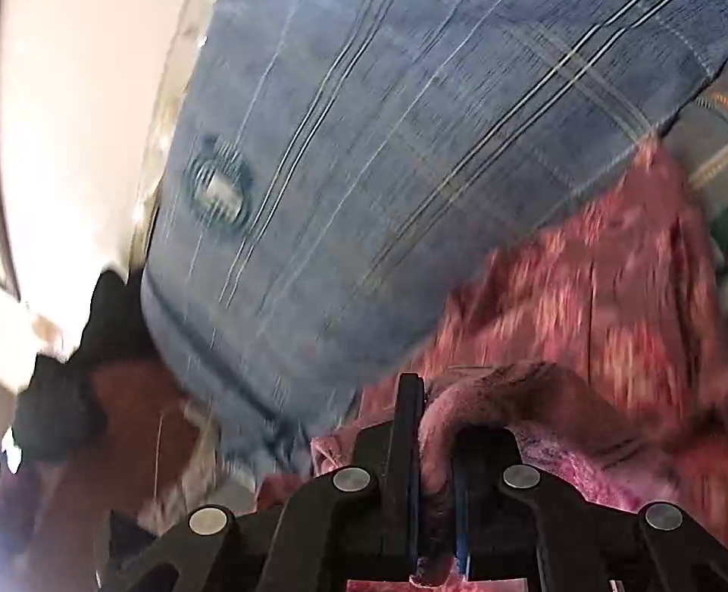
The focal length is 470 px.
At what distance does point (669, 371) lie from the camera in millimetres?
155

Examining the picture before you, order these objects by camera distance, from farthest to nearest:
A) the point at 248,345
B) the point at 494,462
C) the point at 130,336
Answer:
1. the point at 130,336
2. the point at 248,345
3. the point at 494,462

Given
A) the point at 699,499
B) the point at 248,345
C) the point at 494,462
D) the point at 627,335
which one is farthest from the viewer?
the point at 248,345

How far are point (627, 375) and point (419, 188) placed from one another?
0.903ft

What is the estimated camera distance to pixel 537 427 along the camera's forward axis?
10.7cm

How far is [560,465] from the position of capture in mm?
115

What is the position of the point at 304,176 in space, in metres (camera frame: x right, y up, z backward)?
(-0.060, 0.116, -0.444)

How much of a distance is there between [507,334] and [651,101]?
0.678 feet

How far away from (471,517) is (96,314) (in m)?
1.099

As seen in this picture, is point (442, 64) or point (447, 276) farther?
point (447, 276)

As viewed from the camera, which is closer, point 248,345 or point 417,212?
point 417,212

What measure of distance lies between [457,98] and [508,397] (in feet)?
0.992

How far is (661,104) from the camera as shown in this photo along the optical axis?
0.271m

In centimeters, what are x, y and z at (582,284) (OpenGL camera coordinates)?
(12.1, 0.5, -24.0)

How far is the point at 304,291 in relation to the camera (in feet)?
1.786

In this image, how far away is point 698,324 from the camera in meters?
0.152

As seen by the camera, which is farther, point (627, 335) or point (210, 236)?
point (210, 236)

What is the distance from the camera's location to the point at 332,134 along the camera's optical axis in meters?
0.404

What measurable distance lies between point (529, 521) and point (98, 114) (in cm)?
98.5

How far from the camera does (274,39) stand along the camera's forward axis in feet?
1.217

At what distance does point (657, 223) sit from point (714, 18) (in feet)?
0.616

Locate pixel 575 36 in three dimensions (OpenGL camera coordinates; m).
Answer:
(0.149, 0.187, -0.273)

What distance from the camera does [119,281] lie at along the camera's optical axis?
982 mm
